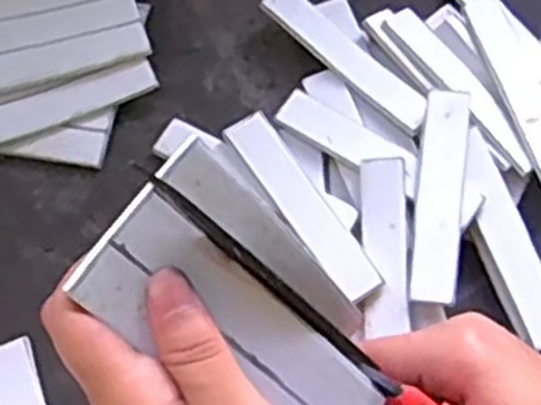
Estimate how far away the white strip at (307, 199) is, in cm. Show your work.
Opposite edges: (238, 121), (370, 295)
Actual size ~ 10.4 cm
Size in pixels = sqrt((370 - 238)**2 + (295 - 121)**2) = 218 px
Focal length ~ 860 px
Depth = focal length * actual size / size in pixels = 860 * 10.4 / 218 = 41.0 cm
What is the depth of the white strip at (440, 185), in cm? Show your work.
Opposite edges: (448, 91), (430, 304)
Actual size ~ 10.0 cm
Size in pixels = sqrt((448 - 430)**2 + (304 - 91)**2) = 214 px
Depth = focal length * actual size / size in pixels = 860 * 10.0 / 214 = 40.2 cm
